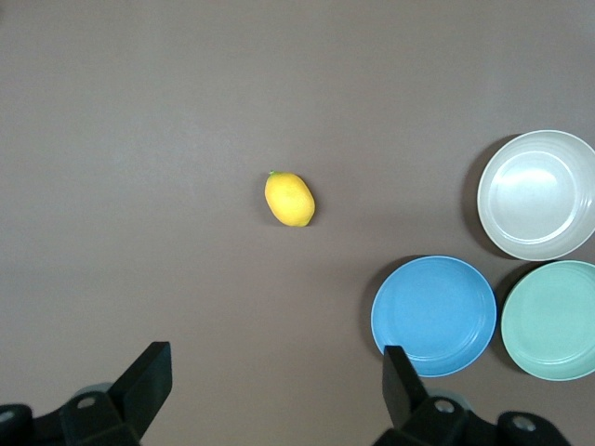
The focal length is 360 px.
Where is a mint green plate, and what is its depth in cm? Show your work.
Location: (555, 321)
Endpoints: (547, 264), (547, 379)
Size in pixels = 379 - 264 = 115 px
Actual size ≈ 19.0 cm
Distance from the camera = focal length * actual size / size in pixels = 360 * 19.0 / 115 = 59.5 cm
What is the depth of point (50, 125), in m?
0.547
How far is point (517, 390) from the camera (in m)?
0.600
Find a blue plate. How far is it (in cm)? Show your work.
Location: (432, 315)
Endpoints: (383, 282), (486, 346)
Size in pixels = sqrt((486 - 383)^2 + (346 - 282)^2) = 121 px
Actual size ≈ 19.4 cm
Distance from the camera = focal length * actual size / size in pixels = 360 * 19.4 / 121 = 57.7 cm
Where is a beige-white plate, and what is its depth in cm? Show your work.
Location: (539, 195)
Endpoints: (535, 131), (535, 260)
Size in pixels = 260 - 131 = 129 px
Actual size ≈ 19.7 cm
Distance from the camera = focal length * actual size / size in pixels = 360 * 19.7 / 129 = 55.0 cm
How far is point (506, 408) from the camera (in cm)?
60.4
